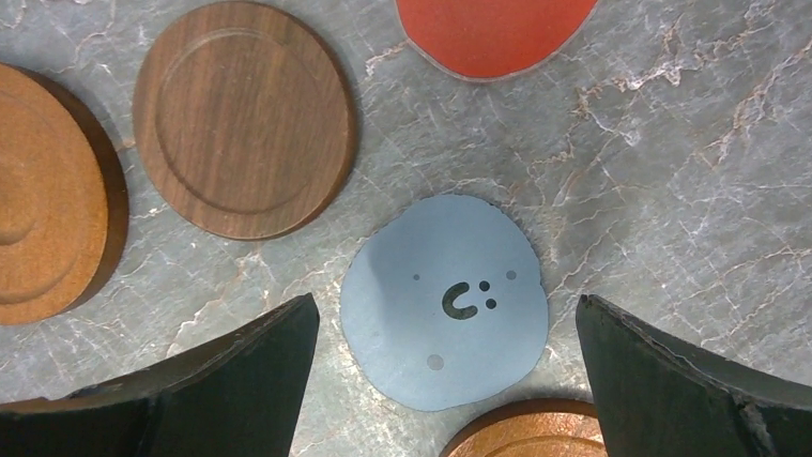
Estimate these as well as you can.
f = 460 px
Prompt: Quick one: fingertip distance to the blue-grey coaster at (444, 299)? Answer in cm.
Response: 3.4 cm

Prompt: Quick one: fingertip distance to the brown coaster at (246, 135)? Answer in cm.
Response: 10.2 cm

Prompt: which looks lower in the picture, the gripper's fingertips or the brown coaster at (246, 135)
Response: the gripper's fingertips

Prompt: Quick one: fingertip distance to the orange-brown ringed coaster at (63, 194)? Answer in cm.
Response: 16.6 cm

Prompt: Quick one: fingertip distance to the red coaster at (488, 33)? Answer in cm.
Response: 9.9 cm

